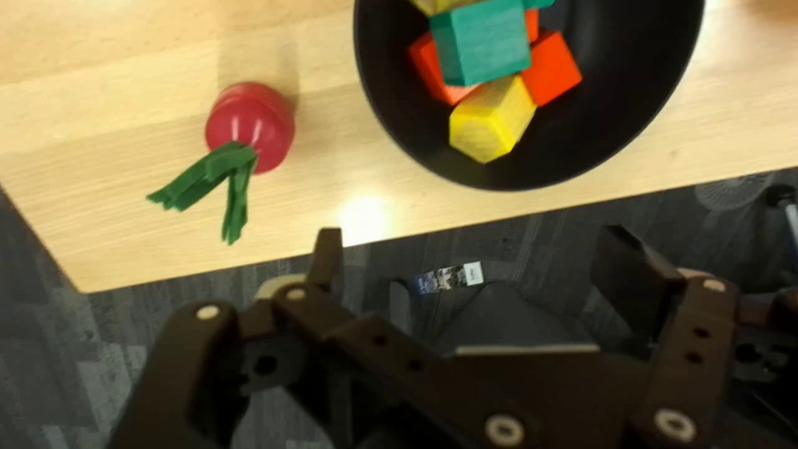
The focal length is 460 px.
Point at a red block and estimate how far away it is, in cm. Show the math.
Pixel: (552, 75)
Edge pixels: (535, 43), (560, 94)
Size in the image = √((560 − 535)² + (94 − 43)²) = 57 px
Physical size ≈ 3.3 cm
Distance from the camera = focal length × physical size ÷ size in the image = 460 × 3.3 ÷ 57 = 26.6 cm
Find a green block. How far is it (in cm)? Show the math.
Pixel: (480, 30)
Edge pixels: (438, 52), (526, 30)
Size in the image = √((526 − 438)² + (52 − 30)²) = 91 px
Physical size ≈ 4.5 cm
Distance from the camera = focal length × physical size ÷ size in the image = 460 × 4.5 ÷ 91 = 22.7 cm
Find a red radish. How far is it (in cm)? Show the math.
Pixel: (250, 119)
Edge pixels: (213, 105), (290, 145)
Size in the image = √((290 − 213)² + (145 − 105)²) = 87 px
Physical size ≈ 4.8 cm
Distance from the camera = focal length × physical size ÷ size in the image = 460 × 4.8 ÷ 87 = 25.4 cm
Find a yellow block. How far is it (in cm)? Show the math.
Pixel: (491, 117)
Edge pixels: (458, 149), (527, 92)
Size in the image = √((527 − 458)² + (149 − 92)²) = 89 px
Physical size ≈ 5.1 cm
Distance from the camera = focal length × physical size ÷ size in the image = 460 × 5.1 ÷ 89 = 26.4 cm
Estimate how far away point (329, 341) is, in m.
0.092
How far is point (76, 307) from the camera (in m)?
1.562
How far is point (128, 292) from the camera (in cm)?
152.5
